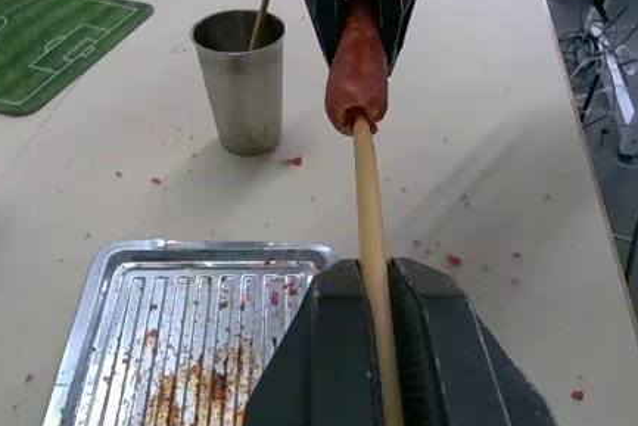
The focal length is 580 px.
- If you stretched a string from the metal cup located at x=240, y=78 straight to the sausage located at x=355, y=92, how long would it be (cm)?
- Approx. 23.8 centimetres
- Find the true width of the metal cup. Answer in cm.
- Approx. 4.9 centimetres
- Along the viewing direction, how far away is the sausage located at x=355, y=92 (cm)?
- Approx. 13.4 centimetres
- From this vantage point, how far off is the metal cup (cm)?
- Approx. 35.6 centimetres
